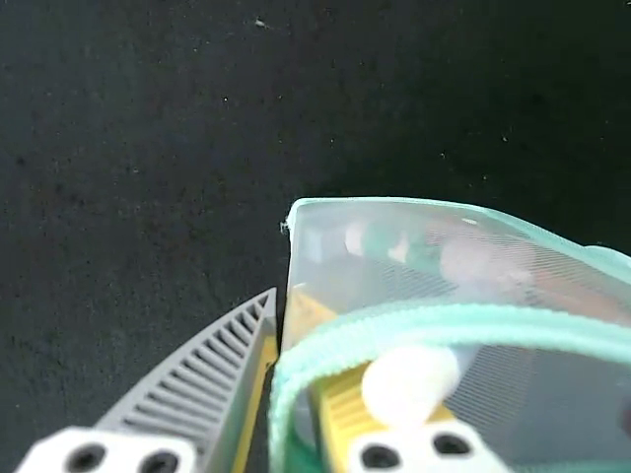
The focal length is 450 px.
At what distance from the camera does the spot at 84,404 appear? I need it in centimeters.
28.5 centimeters
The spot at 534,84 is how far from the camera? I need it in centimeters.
26.4 centimeters
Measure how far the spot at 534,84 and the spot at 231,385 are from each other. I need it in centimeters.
25.7 centimeters
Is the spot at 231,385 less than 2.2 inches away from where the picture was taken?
no
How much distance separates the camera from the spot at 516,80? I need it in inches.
10.4 inches
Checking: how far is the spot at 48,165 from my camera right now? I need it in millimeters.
272 millimeters
